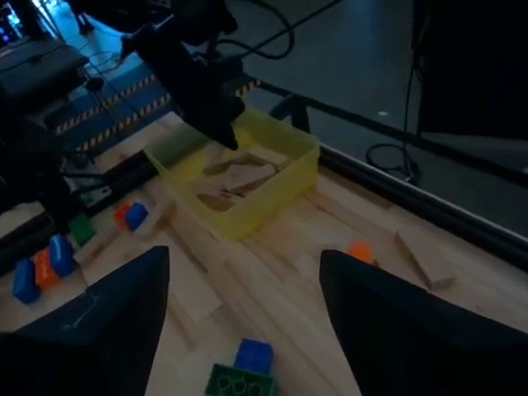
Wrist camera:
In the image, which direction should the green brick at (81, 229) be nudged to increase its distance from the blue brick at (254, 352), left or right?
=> Left.
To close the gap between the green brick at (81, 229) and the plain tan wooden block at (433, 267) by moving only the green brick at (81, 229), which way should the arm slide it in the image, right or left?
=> Right.
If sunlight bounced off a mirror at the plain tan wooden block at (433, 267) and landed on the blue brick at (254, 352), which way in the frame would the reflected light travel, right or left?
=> Left.
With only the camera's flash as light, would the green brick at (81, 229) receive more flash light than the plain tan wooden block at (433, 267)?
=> No.
